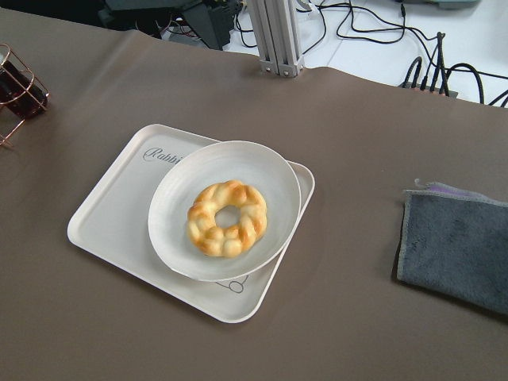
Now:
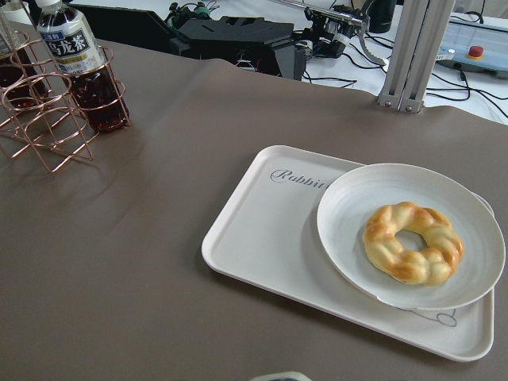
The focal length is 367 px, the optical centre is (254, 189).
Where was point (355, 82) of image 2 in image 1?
hidden
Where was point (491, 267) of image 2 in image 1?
[283, 241]
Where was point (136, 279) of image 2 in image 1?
[24, 250]
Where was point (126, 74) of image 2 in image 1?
[58, 54]
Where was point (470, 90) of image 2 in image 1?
[404, 29]
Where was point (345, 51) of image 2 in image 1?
out of view
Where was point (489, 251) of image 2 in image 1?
[290, 226]
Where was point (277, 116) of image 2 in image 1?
[169, 90]
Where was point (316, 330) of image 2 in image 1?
[136, 293]
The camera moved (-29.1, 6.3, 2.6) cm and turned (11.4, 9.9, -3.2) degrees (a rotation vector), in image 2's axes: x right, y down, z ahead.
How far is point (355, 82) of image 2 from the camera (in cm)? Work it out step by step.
In image 1: hidden, so can't triangulate
Estimated depth: about 85.4 cm
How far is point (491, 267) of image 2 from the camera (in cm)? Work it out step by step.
In image 1: (283, 241)
Lens distortion: small
Corrected for the turn = (283, 241) rotated by (-11.4, -9.9, 3.2) degrees = (214, 319)
Parallax in x = 214 - 491 = -277 px
Pixels from centre = 214 - 254 = -40 px
Depth = (focal length * move right - pixels from centre * move ahead) / parallax = (367 * (-29.1) - (-40) * 2.6) / (-277) = (-10679.7 - (-104)) / (-277) = -10575.7 / (-277) = 38.2 cm
